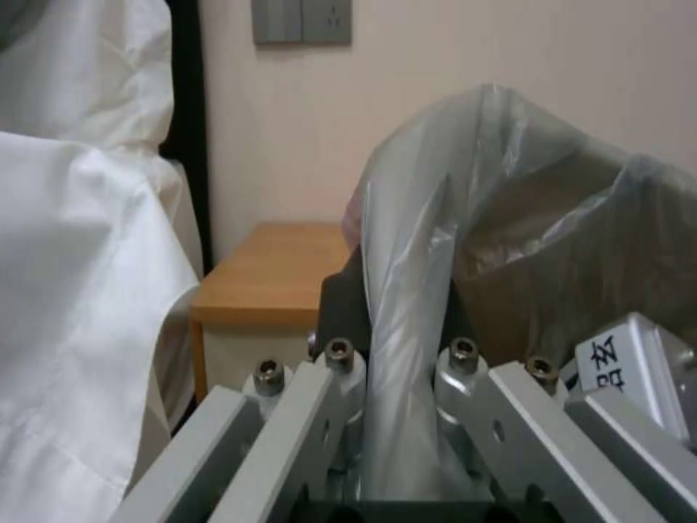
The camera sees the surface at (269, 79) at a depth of 0.614 m.
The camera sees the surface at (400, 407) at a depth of 0.094 m.
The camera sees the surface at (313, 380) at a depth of 0.086 m.
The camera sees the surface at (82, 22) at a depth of 0.414 m.
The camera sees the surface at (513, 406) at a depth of 0.076 m.
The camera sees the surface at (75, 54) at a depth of 0.408 m.
